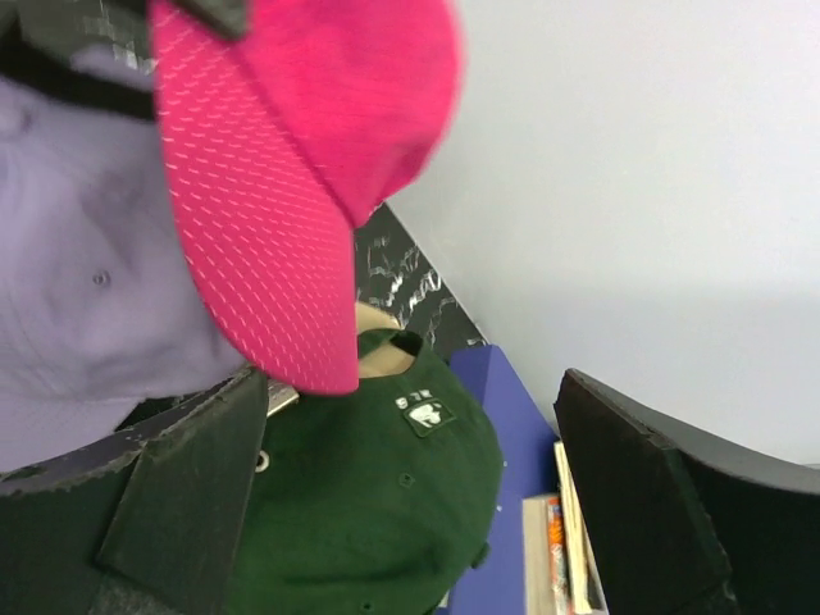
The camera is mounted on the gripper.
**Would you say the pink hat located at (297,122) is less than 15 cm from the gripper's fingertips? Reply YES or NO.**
YES.

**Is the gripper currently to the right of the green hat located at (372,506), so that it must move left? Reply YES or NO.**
YES.

